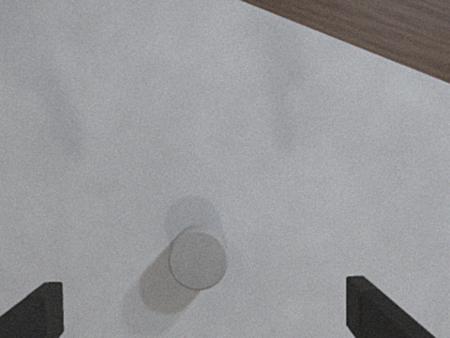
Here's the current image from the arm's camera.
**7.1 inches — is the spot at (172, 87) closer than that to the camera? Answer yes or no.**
No

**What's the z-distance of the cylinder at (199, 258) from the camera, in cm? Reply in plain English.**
Looking through the camera, the cylinder at (199, 258) is about 22.5 centimeters away.

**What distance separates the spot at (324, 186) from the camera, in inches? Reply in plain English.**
The distance between the lens and the spot at (324, 186) is 10.0 inches.

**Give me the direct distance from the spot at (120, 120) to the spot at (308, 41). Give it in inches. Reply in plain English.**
The direct distance between the spot at (120, 120) and the spot at (308, 41) works out to 4.9 inches.

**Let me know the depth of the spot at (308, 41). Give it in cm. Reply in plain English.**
Looking through the camera, the spot at (308, 41) is about 25.5 centimeters away.

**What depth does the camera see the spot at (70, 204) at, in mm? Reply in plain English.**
The estimated depth of the spot at (70, 204) from the camera is 253 millimeters.

